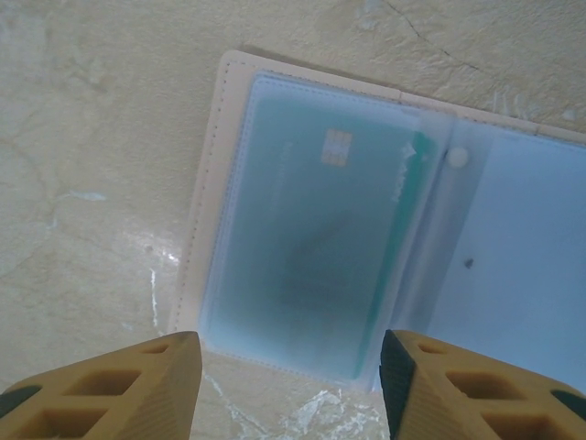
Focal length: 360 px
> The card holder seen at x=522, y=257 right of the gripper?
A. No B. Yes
B.
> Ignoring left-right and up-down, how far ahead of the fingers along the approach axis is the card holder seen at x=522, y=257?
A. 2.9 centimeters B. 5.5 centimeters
A.
